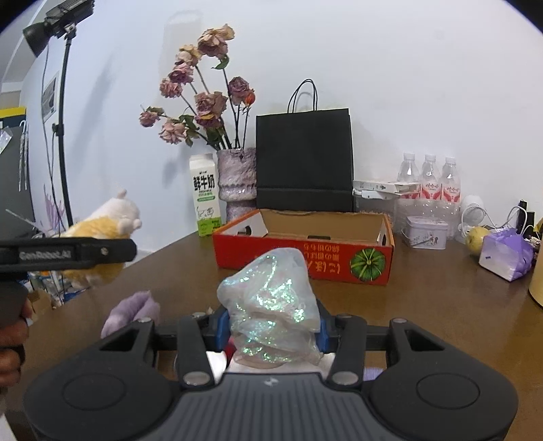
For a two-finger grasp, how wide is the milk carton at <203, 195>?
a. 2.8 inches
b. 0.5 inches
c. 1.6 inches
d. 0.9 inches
a
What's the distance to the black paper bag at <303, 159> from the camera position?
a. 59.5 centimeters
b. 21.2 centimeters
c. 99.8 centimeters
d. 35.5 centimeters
a
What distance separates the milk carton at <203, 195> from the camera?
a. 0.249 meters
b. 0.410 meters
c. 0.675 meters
c
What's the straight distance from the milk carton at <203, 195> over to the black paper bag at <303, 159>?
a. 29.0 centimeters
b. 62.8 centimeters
a
